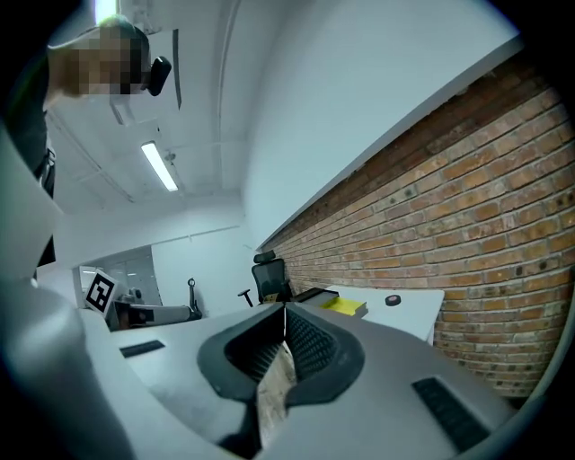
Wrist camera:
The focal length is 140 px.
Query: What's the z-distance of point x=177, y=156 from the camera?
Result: ~1.78 meters
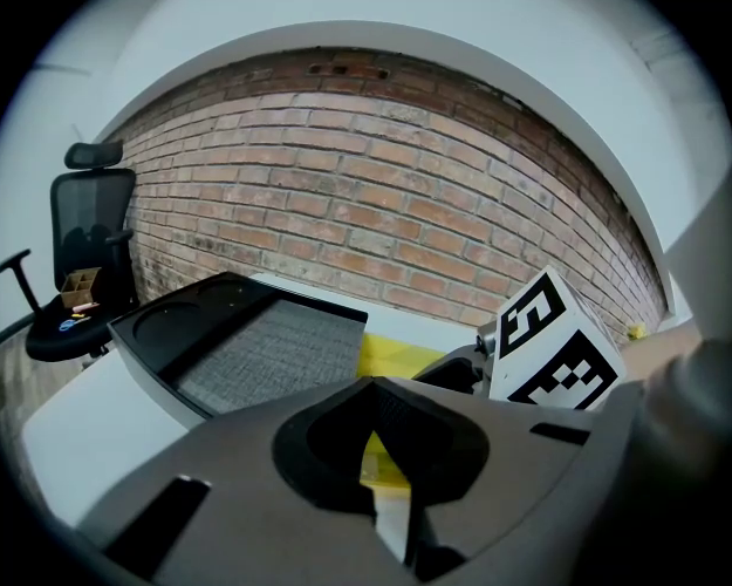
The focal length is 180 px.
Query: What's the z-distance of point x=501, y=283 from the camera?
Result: ~0.44 meters
